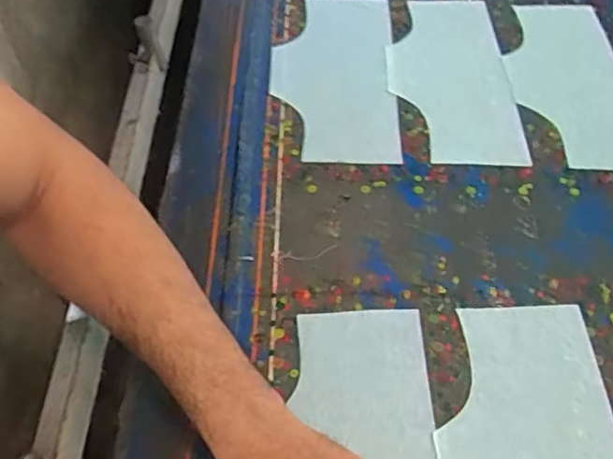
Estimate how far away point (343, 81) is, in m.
0.708
